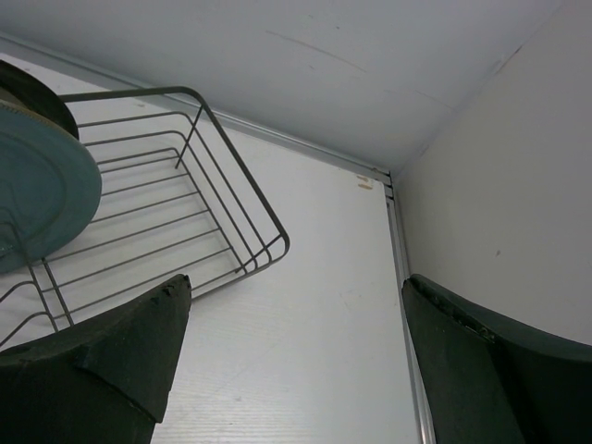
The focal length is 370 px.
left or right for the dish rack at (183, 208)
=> Going by the photo, left.
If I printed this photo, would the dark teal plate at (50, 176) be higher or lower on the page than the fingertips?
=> In the photo, the dark teal plate at (50, 176) appears higher than the fingertips.
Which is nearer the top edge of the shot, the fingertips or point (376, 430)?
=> The fingertips are nearer the top of the shot than point (376, 430).
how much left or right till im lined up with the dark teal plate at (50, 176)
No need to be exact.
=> 8 in to the left, roughly.
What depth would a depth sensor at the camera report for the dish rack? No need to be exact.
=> Its depth is about 19 in.
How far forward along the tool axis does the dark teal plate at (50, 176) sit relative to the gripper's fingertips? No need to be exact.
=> 5 in or so.
